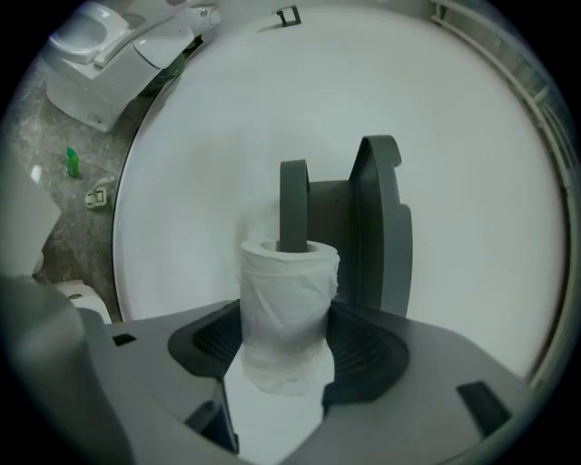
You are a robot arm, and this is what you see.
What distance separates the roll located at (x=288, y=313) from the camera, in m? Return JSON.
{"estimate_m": 0.069}
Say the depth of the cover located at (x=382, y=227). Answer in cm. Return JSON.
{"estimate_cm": 7.4}
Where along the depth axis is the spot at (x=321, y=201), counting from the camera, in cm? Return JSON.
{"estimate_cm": 17.9}
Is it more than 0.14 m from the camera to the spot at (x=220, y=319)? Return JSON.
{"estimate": false}
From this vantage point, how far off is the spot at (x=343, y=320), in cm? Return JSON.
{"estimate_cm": 6.6}
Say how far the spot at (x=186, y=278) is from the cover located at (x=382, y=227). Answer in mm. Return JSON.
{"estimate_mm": 327}
